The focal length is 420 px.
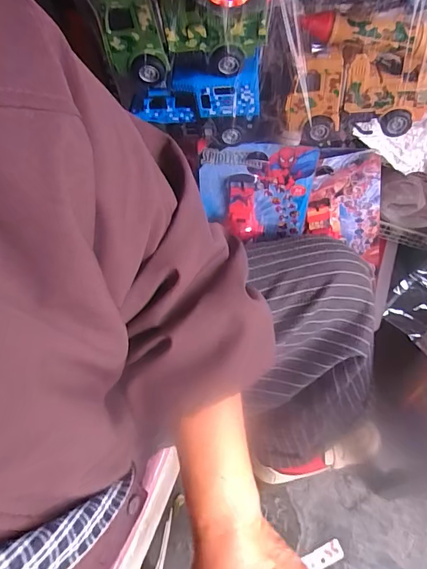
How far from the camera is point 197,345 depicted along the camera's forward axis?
303mm

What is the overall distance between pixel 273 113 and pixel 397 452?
0.60 m

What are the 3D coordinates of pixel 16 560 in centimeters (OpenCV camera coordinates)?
(-7.6, 10.4, 18.0)

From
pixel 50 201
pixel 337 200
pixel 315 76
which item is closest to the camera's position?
pixel 50 201

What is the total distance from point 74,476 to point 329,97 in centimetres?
36.4

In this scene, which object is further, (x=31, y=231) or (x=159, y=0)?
(x=159, y=0)

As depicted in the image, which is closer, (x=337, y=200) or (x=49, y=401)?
(x=49, y=401)

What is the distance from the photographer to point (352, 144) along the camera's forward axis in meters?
0.48

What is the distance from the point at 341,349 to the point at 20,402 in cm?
36.2

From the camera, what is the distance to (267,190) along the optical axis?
508mm

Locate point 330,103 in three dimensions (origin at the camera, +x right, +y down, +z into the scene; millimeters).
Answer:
(115, -179, 383)

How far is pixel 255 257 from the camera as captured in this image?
18.64 inches

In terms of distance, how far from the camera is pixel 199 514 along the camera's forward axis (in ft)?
1.11

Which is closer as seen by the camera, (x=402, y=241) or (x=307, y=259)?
(x=307, y=259)

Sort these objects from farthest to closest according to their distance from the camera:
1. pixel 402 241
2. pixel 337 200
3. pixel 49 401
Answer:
pixel 402 241, pixel 337 200, pixel 49 401

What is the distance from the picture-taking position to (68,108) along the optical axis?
16.7 centimetres

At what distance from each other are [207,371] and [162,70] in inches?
10.85

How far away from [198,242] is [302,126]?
0.669 ft

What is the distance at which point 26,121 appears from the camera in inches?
6.06

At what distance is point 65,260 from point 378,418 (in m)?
0.73

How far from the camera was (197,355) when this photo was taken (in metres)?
0.30

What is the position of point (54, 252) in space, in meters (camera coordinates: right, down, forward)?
(-0.069, -0.016, 0.182)

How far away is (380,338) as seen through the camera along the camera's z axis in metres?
0.78
